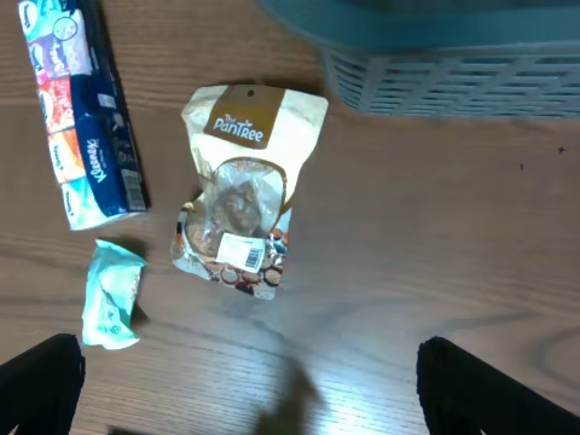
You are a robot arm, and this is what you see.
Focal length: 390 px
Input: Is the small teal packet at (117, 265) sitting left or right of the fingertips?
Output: Left
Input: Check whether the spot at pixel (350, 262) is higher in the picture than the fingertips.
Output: Yes
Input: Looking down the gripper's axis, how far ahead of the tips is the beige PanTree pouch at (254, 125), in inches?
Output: 12.6in
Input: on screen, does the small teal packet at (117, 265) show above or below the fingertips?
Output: Above
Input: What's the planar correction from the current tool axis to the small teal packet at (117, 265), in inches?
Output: 5.6in left, 6.3in down
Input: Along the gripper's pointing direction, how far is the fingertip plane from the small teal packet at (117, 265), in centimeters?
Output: 28.8cm
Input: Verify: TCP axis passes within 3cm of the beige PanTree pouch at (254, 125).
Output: Yes
